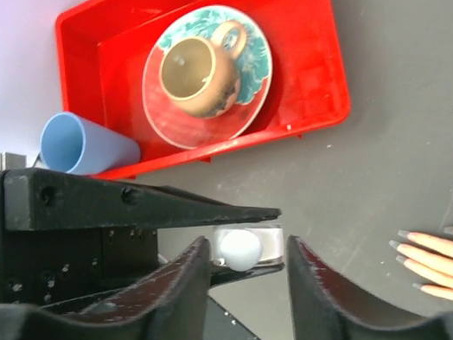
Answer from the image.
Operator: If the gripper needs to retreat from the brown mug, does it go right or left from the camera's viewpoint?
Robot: right
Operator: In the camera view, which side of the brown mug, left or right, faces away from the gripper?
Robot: left
